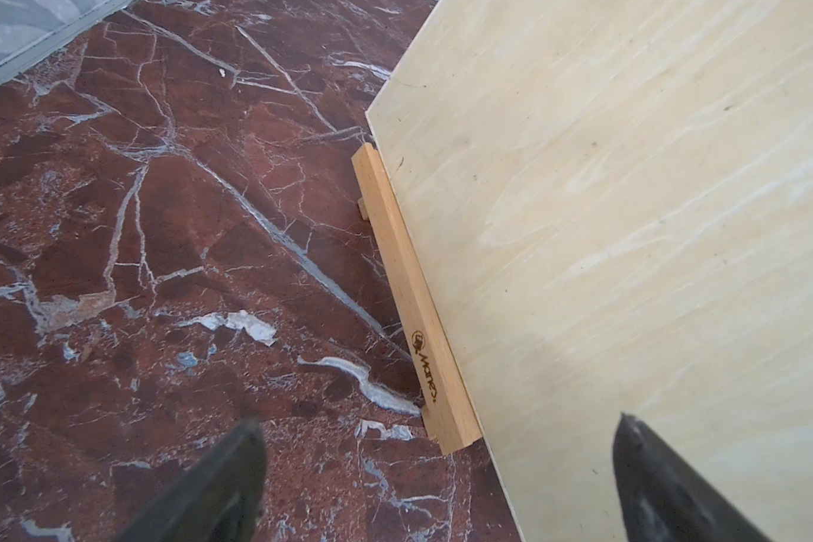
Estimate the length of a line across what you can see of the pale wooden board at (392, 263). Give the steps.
Actual span ≈ 20.1 cm
Edge pixels: (353, 156), (460, 448)
Apparent span = sqrt((460 - 353)^2 + (448 - 156)^2) = 311 px
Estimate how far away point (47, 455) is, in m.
0.191
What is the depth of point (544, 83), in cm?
20.2
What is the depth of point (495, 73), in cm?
22.2
